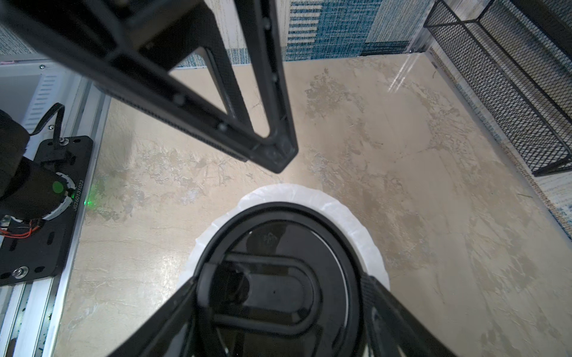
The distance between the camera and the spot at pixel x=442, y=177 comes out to 13.8 inches.
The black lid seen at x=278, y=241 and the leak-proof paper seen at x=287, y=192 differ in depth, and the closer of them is the black lid.
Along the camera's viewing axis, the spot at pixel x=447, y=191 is 13.3 inches out.
